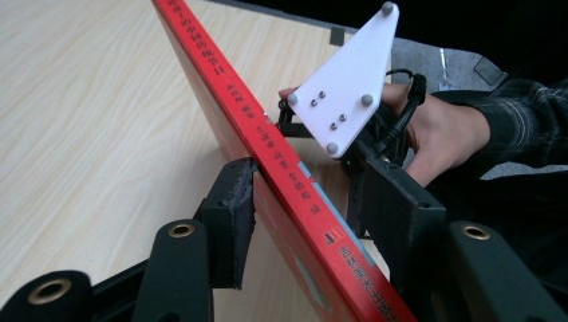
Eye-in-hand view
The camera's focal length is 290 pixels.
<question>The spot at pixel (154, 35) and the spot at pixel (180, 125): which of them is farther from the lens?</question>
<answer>The spot at pixel (154, 35).</answer>
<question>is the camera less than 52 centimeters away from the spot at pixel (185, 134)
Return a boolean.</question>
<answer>True</answer>
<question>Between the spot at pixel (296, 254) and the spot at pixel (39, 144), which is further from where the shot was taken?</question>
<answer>The spot at pixel (39, 144).</answer>
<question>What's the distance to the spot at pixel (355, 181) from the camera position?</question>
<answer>22.4 centimeters.</answer>
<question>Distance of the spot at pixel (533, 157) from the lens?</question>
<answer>28.4 centimeters.</answer>
